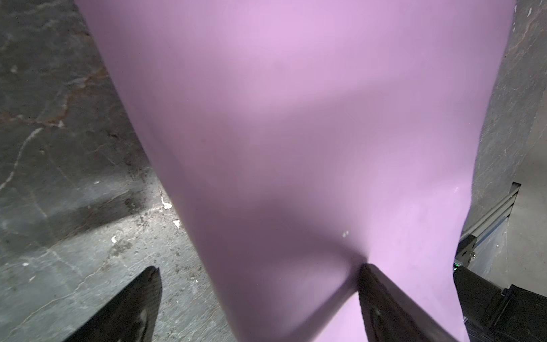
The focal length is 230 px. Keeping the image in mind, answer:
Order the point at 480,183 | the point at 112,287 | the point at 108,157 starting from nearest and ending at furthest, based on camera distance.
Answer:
the point at 108,157, the point at 112,287, the point at 480,183

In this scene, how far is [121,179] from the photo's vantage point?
0.104m

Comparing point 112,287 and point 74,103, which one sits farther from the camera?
point 112,287

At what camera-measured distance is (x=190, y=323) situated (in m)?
0.157

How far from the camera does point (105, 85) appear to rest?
0.291 feet

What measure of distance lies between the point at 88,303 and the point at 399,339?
14.1 cm

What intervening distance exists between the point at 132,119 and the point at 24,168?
4.3cm

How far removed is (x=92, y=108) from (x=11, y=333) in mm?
105

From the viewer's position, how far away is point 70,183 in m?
0.094

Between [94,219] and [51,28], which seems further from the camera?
[94,219]

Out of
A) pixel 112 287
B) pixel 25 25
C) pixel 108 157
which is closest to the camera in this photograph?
pixel 25 25

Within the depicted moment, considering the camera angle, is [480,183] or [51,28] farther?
[480,183]

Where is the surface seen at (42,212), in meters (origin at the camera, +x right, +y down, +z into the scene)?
(-0.100, 0.017, 0.092)

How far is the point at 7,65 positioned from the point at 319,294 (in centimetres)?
14.0

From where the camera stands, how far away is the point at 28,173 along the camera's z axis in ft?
0.279

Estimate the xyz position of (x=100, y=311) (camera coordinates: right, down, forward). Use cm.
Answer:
(-5.3, 4.0, 6.9)

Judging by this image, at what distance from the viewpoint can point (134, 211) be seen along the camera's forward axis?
112mm

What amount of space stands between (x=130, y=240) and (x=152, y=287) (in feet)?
0.125

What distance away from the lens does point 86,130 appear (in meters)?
0.090

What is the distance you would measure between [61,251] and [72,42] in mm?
87

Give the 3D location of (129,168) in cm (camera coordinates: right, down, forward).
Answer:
(-6.9, -0.1, 10.4)

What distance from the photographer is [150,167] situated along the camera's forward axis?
110mm

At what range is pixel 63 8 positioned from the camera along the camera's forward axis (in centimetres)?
7.4
